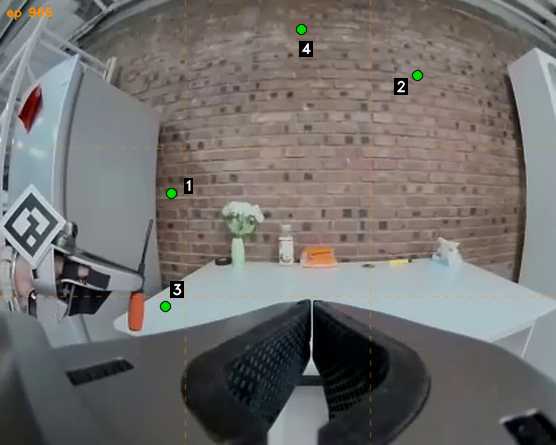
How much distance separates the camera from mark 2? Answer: around 73.9 cm
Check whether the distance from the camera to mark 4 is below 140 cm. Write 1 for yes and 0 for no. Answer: 1
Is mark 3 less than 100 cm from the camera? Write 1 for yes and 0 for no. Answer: 1
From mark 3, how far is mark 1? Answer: around 67.0 cm
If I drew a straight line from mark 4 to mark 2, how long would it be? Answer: around 68.0 cm
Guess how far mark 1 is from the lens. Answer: around 103.8 cm
